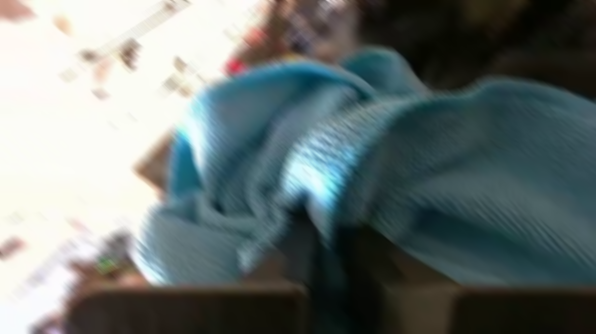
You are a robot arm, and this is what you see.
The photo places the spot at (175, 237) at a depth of 10 centimetres.
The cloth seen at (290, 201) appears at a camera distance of 9 centimetres.
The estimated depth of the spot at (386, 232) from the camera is 9 centimetres.
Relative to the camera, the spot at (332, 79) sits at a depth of 9 centimetres.
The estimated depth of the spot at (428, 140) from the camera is 9 centimetres.
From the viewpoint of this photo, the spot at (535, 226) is 9 centimetres away.
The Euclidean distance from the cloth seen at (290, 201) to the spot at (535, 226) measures 7 centimetres.
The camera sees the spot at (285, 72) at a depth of 10 centimetres.
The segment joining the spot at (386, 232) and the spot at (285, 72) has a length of 6 centimetres.
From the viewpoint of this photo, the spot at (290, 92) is 10 centimetres away.
